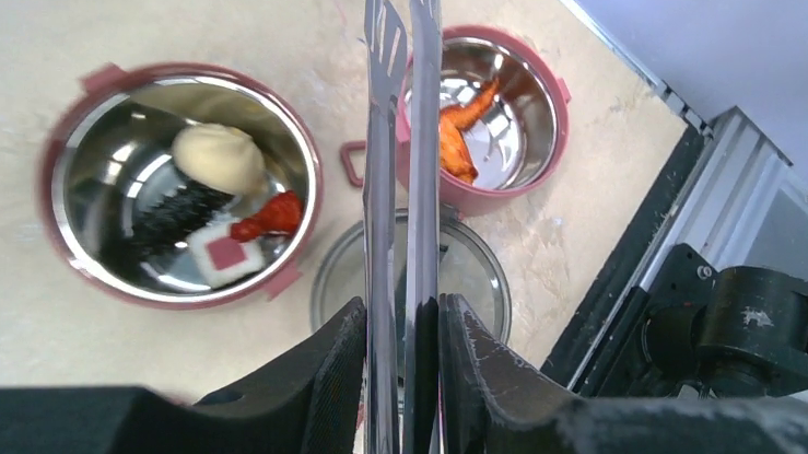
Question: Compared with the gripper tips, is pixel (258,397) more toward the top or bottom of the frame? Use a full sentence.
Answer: Pixel (258,397) is closer to the bottom edge than the gripper tips.

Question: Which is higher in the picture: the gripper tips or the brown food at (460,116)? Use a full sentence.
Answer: The brown food at (460,116) is higher in the picture.

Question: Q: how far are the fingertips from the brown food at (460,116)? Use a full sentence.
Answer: The brown food at (460,116) sits 11.4 inches from the gripper's fingertips.

